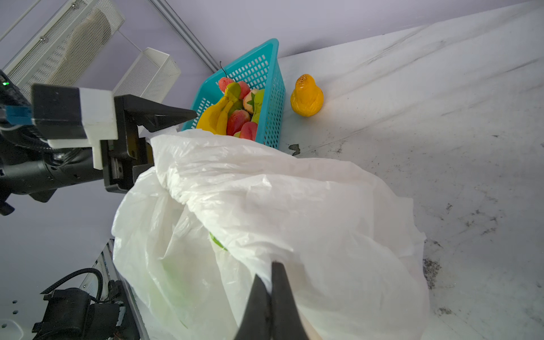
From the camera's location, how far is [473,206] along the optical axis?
0.680ft

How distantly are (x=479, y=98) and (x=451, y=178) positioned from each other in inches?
4.44

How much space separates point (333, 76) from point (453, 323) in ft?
1.309

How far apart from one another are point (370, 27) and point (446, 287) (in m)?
0.450

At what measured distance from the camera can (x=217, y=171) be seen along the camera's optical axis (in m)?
0.133

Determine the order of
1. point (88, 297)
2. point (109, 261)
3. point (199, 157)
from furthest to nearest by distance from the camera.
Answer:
1. point (109, 261)
2. point (88, 297)
3. point (199, 157)

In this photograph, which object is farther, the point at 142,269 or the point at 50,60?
the point at 50,60

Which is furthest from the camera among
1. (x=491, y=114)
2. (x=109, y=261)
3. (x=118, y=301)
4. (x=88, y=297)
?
(x=109, y=261)

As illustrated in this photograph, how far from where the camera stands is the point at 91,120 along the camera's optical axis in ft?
0.482

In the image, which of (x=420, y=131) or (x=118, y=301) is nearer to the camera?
(x=420, y=131)

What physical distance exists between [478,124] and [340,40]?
0.339 m

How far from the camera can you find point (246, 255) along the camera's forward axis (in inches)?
3.59

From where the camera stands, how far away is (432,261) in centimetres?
20.7

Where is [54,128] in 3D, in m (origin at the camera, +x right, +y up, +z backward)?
(-0.154, 0.024, -0.137)

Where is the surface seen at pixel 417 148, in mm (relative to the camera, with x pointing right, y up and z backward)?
(206, 20, -262)

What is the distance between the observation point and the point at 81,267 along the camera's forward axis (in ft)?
2.057

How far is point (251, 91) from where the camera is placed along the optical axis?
472mm

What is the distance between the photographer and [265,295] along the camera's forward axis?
7.2cm

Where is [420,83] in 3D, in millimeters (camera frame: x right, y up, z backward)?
(240, 119, -300)

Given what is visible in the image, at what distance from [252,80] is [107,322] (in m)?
0.604

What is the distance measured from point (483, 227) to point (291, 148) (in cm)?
27.7

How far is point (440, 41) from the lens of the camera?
0.313 meters

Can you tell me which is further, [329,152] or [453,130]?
[329,152]
